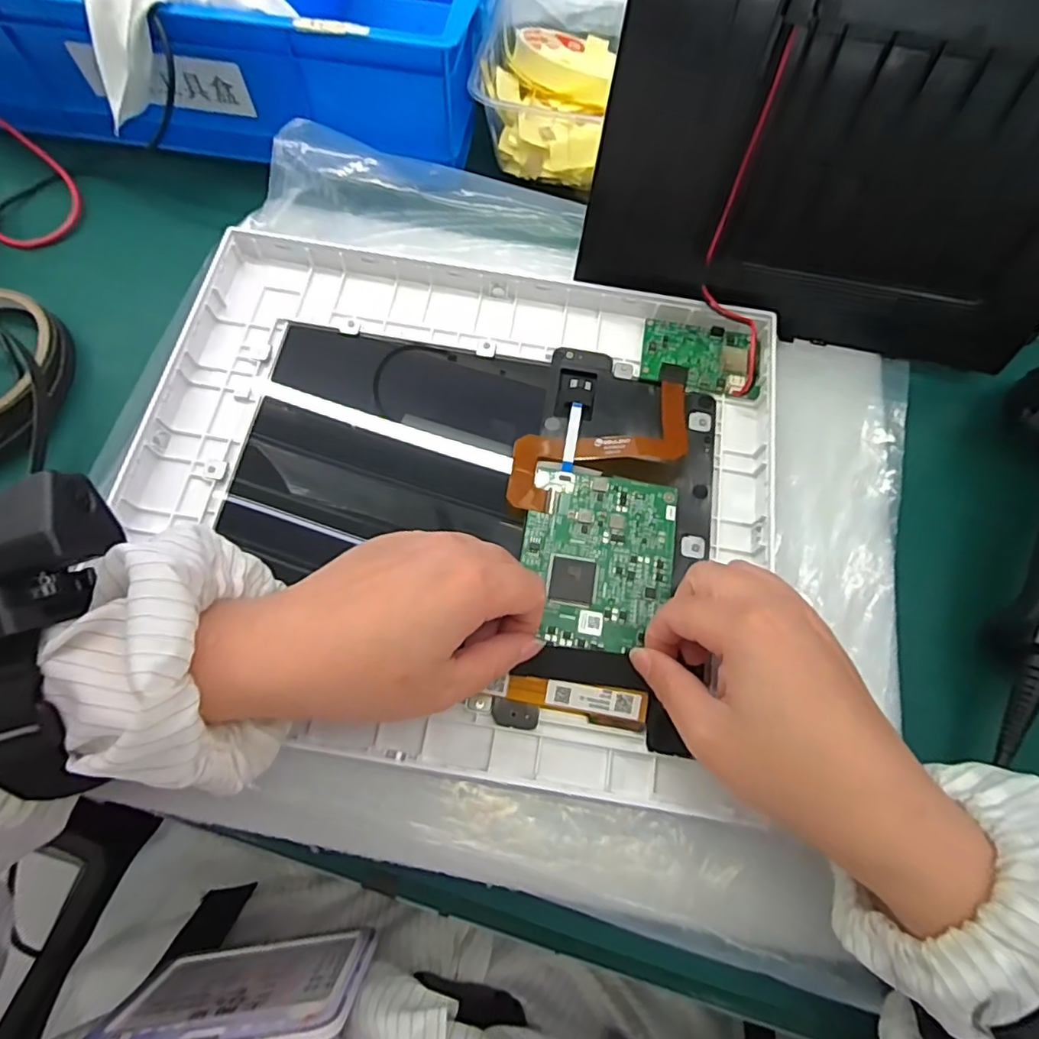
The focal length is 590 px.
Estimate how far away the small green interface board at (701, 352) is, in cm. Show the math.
Edges: (641, 350), (747, 363)
Real span ≈ 5.8 cm
Apparent span = √((747 - 641)² + (363 - 350)²) = 107 px
Distance = focal length × real span / apparent span = 590 × 5.8 / 107 = 32.0 cm
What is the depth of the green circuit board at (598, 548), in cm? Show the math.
Edges: (591, 470), (591, 650)
Real span ≈ 8.3 cm
Apparent span = 650 - 470 = 180 px
Distance = focal length × real span / apparent span = 590 × 8.3 / 180 = 27.2 cm
